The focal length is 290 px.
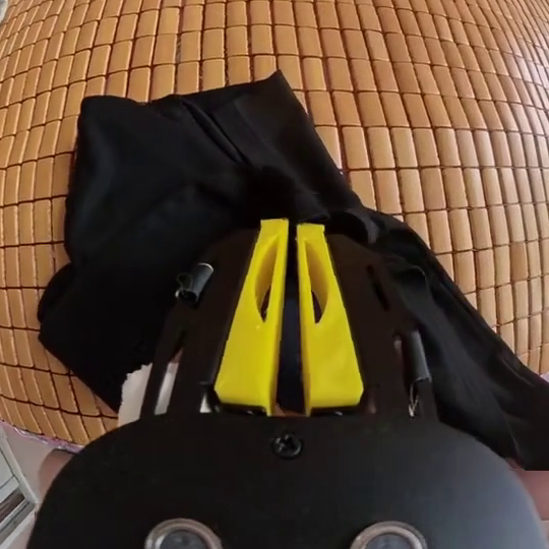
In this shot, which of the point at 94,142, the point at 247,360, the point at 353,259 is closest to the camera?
the point at 247,360

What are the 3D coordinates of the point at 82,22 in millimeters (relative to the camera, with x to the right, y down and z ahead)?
(-229, -265, 196)

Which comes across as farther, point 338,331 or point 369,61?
point 369,61

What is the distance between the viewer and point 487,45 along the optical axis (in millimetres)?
212

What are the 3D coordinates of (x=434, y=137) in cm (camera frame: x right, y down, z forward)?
(15.0, -12.3, 22.0)

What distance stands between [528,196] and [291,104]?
273 mm

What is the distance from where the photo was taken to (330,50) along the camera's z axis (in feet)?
0.694

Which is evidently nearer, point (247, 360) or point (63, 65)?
point (247, 360)

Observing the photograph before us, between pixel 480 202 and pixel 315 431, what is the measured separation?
0.892ft

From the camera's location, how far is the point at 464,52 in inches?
8.38

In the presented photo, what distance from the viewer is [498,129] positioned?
22.0cm

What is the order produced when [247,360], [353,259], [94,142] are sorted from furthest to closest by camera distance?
[94,142], [353,259], [247,360]

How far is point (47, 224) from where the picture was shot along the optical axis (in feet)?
0.700

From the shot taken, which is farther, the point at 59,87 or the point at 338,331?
the point at 59,87

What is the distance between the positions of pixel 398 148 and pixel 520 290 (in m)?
0.199

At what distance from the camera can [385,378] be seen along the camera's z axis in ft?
0.216

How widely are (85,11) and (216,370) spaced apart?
0.397m

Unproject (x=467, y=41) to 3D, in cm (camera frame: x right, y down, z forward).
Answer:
(22.9, -26.6, 21.1)

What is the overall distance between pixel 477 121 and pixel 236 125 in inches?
9.69

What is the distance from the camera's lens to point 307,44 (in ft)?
0.690

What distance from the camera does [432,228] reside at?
0.225m

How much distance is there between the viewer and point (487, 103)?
218mm
